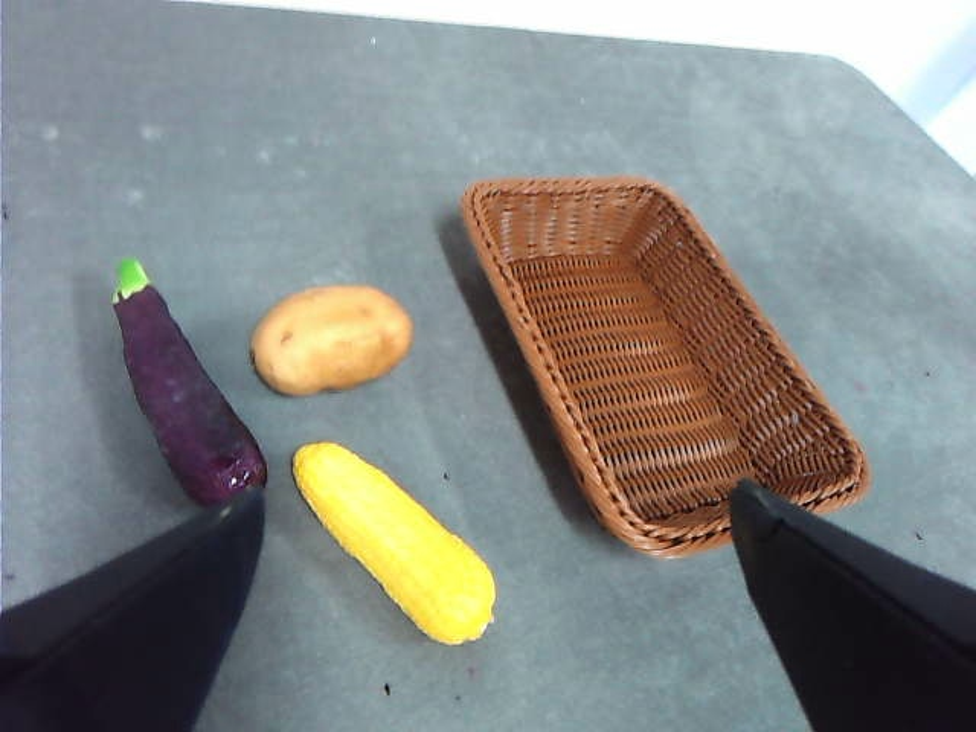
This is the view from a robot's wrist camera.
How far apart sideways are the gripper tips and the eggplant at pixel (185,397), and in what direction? 16.3cm to the left
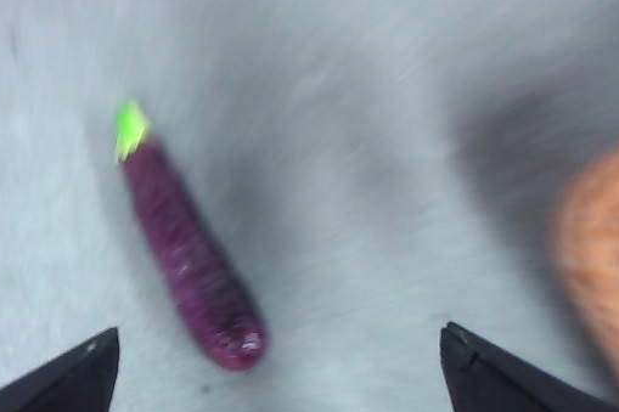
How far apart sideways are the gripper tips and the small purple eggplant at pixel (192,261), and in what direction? 4.9cm to the left
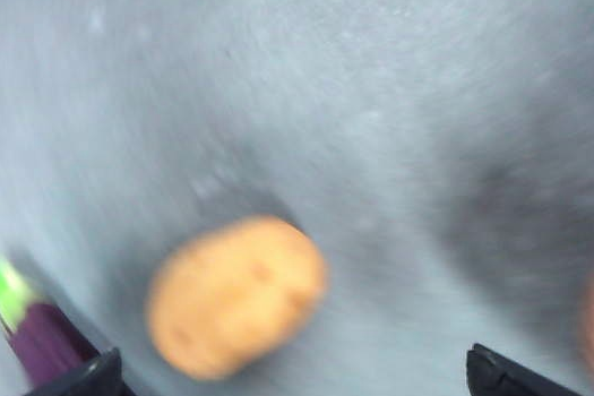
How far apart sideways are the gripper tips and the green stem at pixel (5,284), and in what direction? 15.2cm to the left
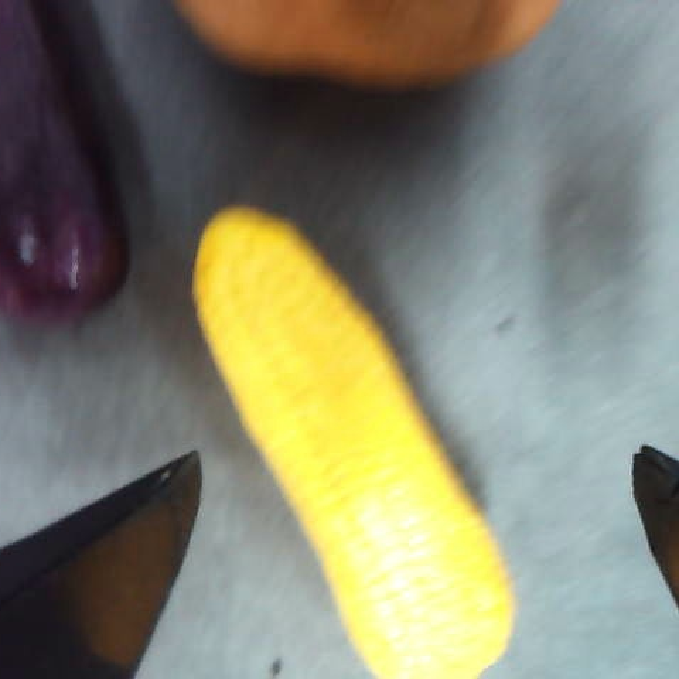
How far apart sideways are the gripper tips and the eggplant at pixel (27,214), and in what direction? 7.9cm to the left
